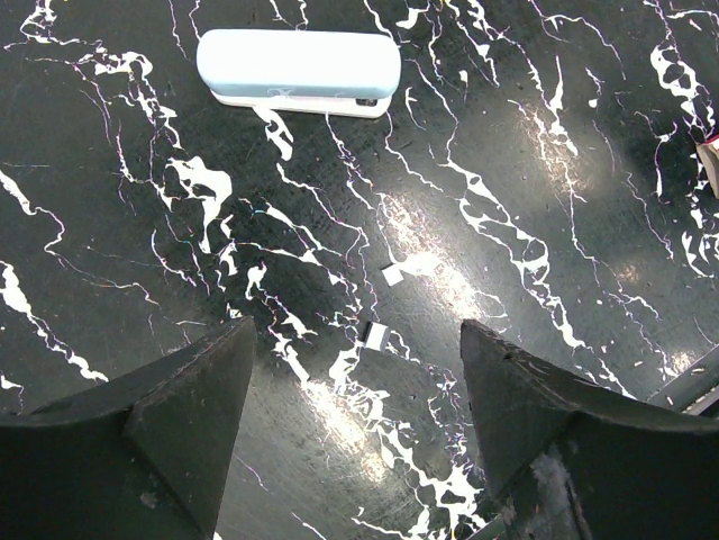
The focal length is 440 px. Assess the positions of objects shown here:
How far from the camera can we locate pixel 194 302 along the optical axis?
26.4 cm

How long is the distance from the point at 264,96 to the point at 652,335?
0.30 metres

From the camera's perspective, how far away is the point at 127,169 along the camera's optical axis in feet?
0.83

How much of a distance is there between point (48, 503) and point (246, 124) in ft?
0.78

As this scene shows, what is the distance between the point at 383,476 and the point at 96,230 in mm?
234

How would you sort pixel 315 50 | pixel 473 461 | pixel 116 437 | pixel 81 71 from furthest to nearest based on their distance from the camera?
pixel 473 461, pixel 81 71, pixel 315 50, pixel 116 437

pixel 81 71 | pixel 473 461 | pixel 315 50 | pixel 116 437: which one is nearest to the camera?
pixel 116 437

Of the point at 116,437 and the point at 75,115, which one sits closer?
the point at 116,437

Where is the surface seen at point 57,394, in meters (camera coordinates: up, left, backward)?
(-0.071, 0.180, -0.257)

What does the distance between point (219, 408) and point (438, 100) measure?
23.3cm

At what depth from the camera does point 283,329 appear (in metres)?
0.27

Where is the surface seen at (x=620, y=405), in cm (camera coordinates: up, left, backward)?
(-2.4, -4.7, -7.8)

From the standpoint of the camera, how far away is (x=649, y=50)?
0.29m

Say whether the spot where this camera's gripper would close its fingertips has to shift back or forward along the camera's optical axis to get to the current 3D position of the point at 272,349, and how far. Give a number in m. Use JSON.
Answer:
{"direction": "forward", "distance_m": 0.122}

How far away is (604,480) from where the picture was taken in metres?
0.06

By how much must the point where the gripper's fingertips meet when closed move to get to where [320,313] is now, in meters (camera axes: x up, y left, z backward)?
(-0.005, 0.023, -0.125)

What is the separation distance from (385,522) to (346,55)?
11.17 inches

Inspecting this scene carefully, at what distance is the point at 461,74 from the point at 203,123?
0.16 metres

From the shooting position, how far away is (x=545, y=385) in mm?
89

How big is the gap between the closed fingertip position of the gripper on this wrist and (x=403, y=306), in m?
0.14

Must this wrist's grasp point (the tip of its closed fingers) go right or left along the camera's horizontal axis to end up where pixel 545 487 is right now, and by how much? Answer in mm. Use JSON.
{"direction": "right", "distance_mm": 37}

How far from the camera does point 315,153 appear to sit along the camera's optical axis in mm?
267

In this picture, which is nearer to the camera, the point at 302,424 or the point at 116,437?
the point at 116,437

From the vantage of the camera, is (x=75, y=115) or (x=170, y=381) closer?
(x=170, y=381)

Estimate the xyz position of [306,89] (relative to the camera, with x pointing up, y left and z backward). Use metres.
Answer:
(0.095, 0.028, -0.226)

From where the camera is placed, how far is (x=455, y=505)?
11.59 inches

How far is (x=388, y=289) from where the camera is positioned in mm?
279
